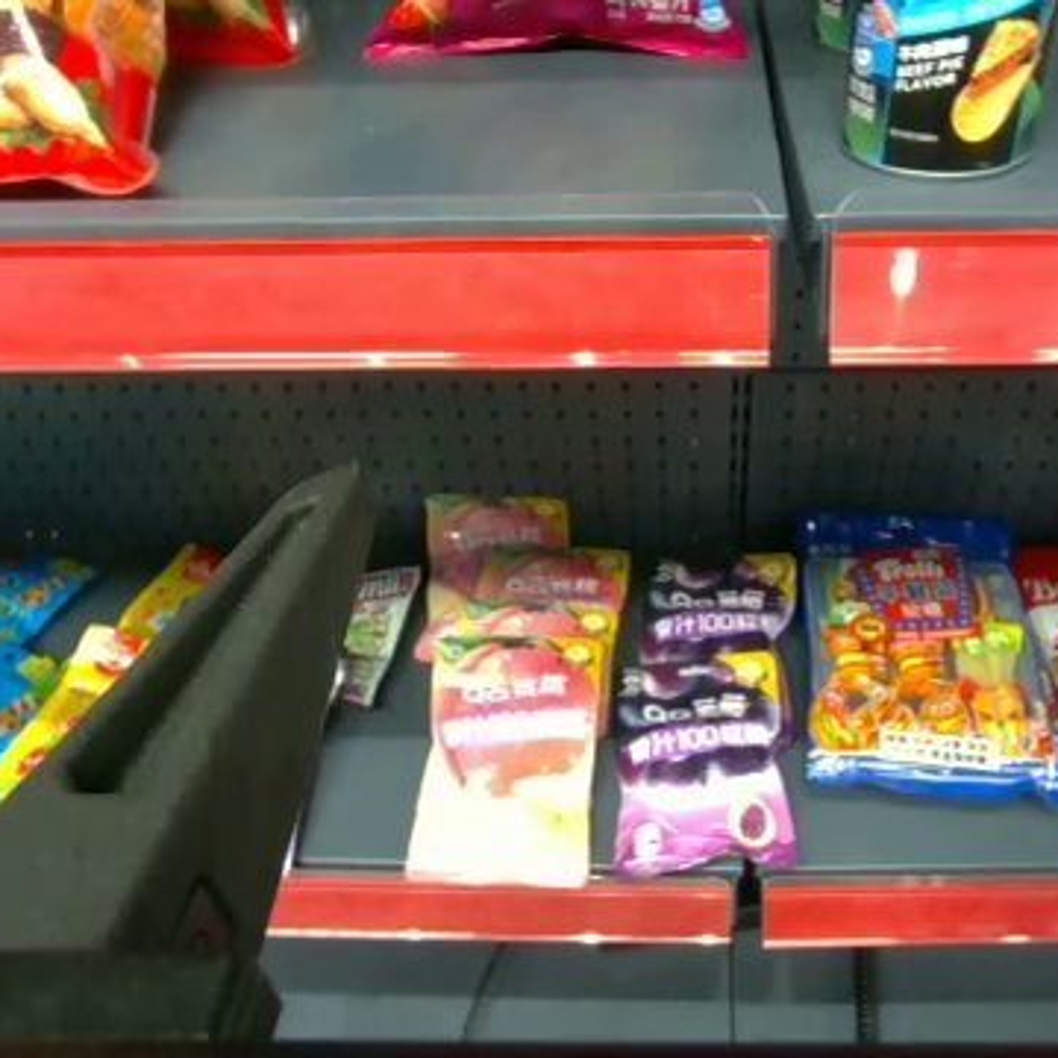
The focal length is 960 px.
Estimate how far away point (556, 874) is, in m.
0.576
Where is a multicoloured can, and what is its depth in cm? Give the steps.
Position in the image: (950, 57)
Endpoints: (847, 88), (1041, 88)
Apparent span = 1041 − 847 = 194 px
Physical span ≈ 6.2 cm
Depth = focal length × physical span / apparent span = 960 × 6.2 / 194 = 30.7 cm
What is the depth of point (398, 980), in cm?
92.0
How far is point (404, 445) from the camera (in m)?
0.720
